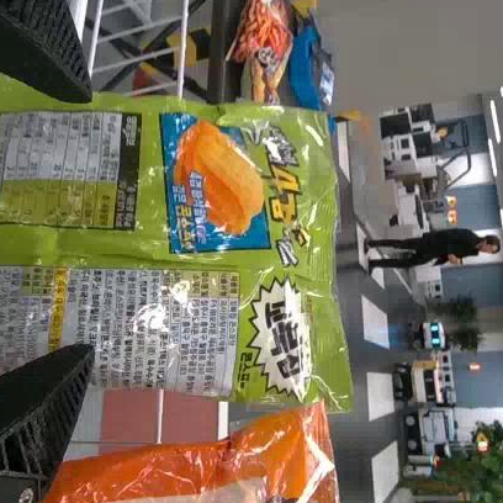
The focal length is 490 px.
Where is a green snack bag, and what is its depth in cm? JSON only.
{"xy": [158, 229], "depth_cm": 21.4}
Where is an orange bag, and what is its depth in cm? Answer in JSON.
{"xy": [270, 471], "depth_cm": 18.7}
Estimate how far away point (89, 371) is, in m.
0.153
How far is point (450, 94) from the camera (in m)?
2.179
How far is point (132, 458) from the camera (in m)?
0.177
